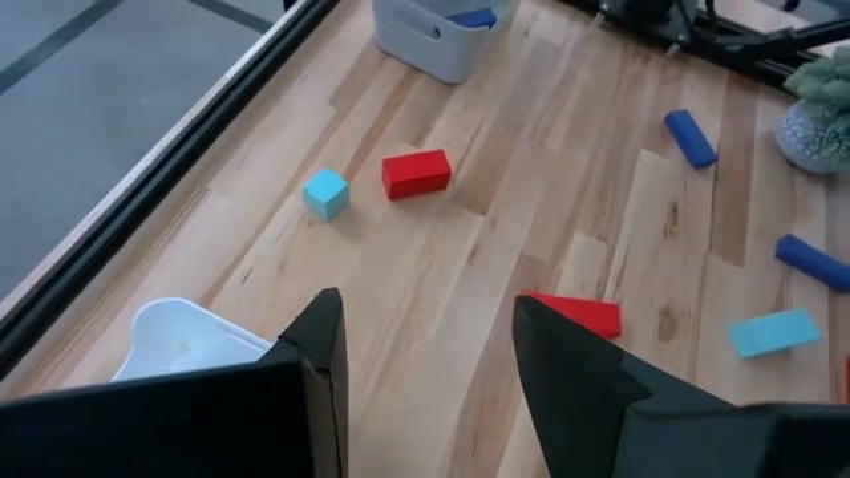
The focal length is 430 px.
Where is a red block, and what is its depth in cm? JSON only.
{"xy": [417, 173], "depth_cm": 40.3}
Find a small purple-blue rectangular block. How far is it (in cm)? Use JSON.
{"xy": [695, 146], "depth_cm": 48.7}
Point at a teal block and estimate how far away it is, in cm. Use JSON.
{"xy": [326, 187], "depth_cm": 38.2}
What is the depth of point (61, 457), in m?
0.039
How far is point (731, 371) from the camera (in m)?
0.387
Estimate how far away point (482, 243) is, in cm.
41.1
